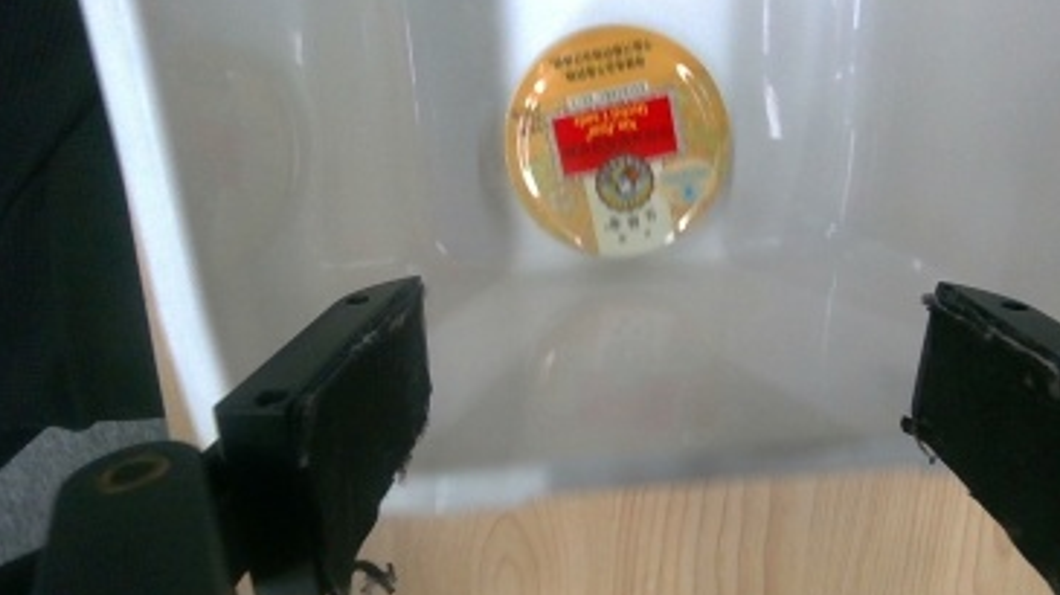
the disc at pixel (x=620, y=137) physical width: 7.3 centimeters
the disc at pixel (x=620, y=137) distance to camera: 20.3 centimeters
